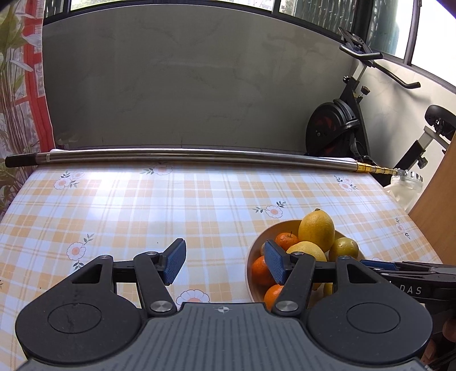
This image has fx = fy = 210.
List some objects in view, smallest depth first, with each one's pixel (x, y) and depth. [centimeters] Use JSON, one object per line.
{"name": "fruit bowl", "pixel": [256, 292], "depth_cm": 22.9}
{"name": "orange fruit", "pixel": [261, 275], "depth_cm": 23.0}
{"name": "yellow fruit", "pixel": [310, 248], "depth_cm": 23.3}
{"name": "yellow fruit", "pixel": [344, 246], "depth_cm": 26.0}
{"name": "yellow fruit", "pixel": [317, 227], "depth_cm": 26.9}
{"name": "orange fruit", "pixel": [285, 240], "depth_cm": 27.7}
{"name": "long metal pole", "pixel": [177, 154], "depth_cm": 43.1}
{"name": "black exercise bike", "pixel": [336, 128], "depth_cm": 112.8}

